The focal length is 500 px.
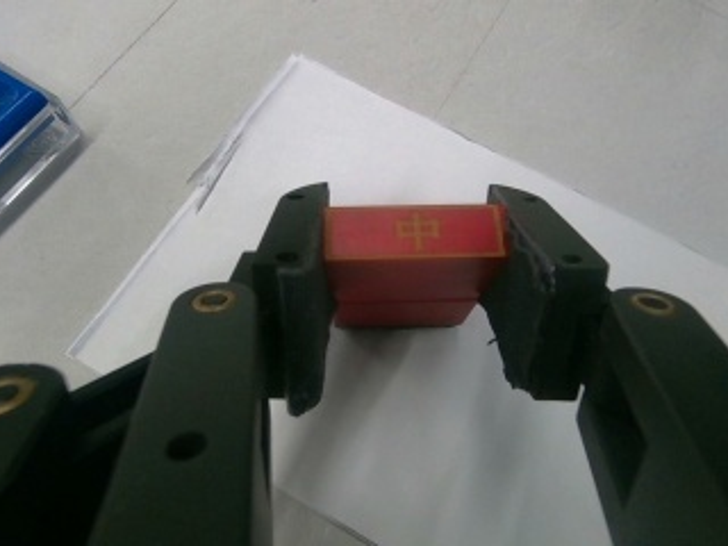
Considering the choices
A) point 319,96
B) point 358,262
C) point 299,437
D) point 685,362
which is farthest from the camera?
point 319,96

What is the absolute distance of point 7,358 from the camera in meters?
0.119

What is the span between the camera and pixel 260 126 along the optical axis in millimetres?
144

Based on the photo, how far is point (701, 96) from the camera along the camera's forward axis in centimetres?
15.9

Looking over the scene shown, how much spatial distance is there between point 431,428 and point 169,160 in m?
0.101

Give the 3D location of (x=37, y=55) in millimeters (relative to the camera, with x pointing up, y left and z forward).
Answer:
(65, 98, 149)

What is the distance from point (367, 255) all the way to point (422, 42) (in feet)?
0.326

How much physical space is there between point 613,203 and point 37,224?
0.523 ft

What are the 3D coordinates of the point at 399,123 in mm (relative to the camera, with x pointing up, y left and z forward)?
(44, -11, 147)

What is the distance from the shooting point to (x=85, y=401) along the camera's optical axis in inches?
2.74

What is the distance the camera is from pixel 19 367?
0.063m

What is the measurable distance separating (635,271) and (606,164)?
35mm

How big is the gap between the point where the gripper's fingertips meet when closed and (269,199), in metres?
0.046

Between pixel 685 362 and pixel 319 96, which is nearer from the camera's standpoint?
pixel 685 362

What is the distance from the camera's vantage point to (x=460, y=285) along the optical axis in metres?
0.102

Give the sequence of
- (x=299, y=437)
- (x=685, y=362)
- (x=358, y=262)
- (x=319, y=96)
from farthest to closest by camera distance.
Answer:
(x=319, y=96) > (x=299, y=437) > (x=358, y=262) > (x=685, y=362)

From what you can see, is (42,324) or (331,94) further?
(331,94)

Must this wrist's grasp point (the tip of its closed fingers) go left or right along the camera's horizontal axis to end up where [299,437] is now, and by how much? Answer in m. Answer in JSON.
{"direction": "left", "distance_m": 0.022}

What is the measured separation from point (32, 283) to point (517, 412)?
0.126 meters

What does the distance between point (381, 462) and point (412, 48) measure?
0.124 m

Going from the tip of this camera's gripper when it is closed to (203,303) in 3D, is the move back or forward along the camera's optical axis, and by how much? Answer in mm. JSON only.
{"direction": "back", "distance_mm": 31}

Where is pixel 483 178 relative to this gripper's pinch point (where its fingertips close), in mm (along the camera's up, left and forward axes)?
(23, -28, 35)

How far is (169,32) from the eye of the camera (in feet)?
0.506

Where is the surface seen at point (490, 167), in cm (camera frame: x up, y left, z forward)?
(3.1, -3.7, 14.4)

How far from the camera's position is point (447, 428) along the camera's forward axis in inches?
4.65

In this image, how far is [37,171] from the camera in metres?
0.134

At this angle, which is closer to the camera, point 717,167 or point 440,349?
point 440,349
